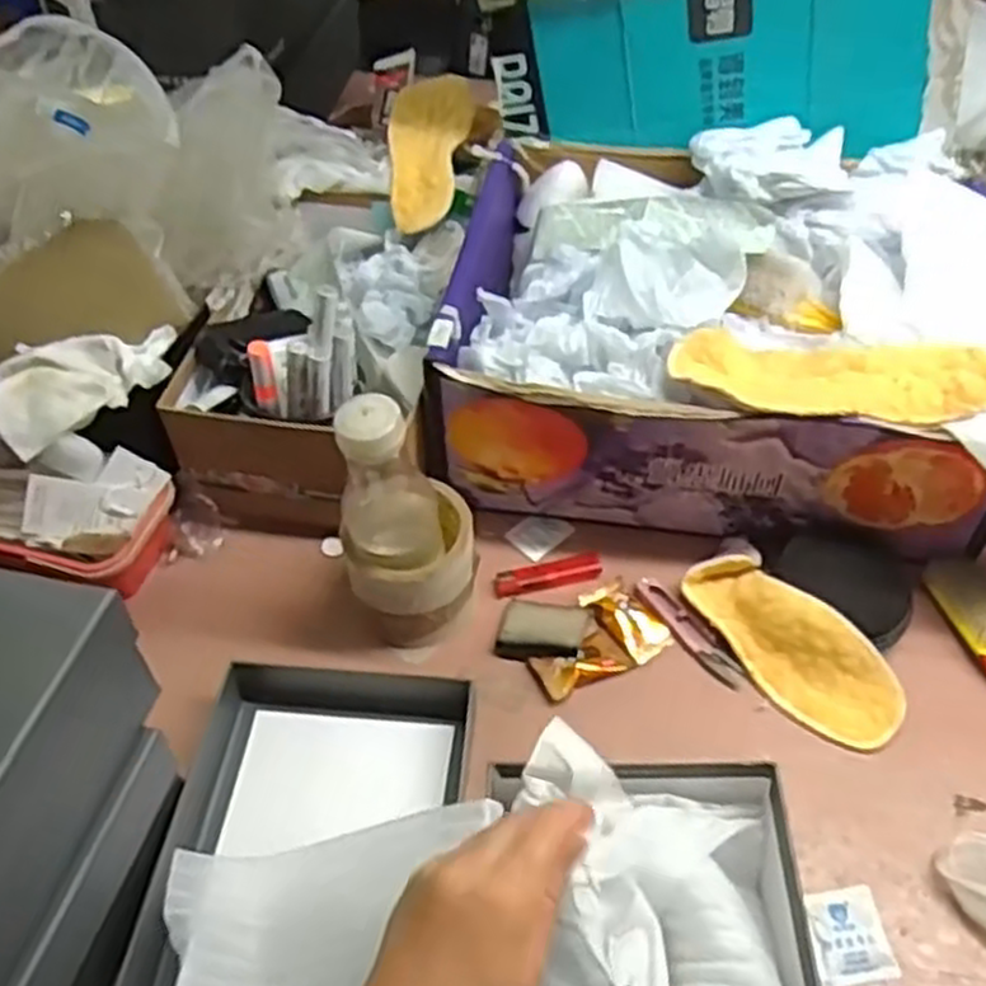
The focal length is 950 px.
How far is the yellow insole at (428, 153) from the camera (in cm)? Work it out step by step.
Endpoints: (443, 75), (401, 233)
Physical size ~ 14.7 cm
Apparent size = sqrt((443 - 401)**2 + (233 - 75)**2) = 163 px
Distance from the camera = focal length * physical size / apparent size = 950 * 14.7 / 163 = 85.7 cm
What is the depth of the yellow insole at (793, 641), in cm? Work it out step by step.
Endpoints: (701, 562), (893, 737)
Physical size ~ 17.5 cm
Apparent size = sqrt((893 - 701)**2 + (737 - 562)**2) = 260 px
Distance from the camera = focal length * physical size / apparent size = 950 * 17.5 / 260 = 63.9 cm
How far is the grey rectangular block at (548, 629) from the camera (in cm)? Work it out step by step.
Endpoints: (497, 627), (586, 637)
Physical size ~ 6.2 cm
Apparent size = sqrt((586 - 497)**2 + (637 - 627)**2) = 90 px
Distance from the camera = focal length * physical size / apparent size = 950 * 6.2 / 90 = 65.4 cm
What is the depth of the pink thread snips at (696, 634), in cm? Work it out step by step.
Endpoints: (641, 579), (741, 688)
Physical size ~ 10.4 cm
Apparent size = sqrt((741 - 641)**2 + (688 - 579)**2) = 148 px
Distance from the camera = focal length * physical size / apparent size = 950 * 10.4 / 148 = 66.8 cm
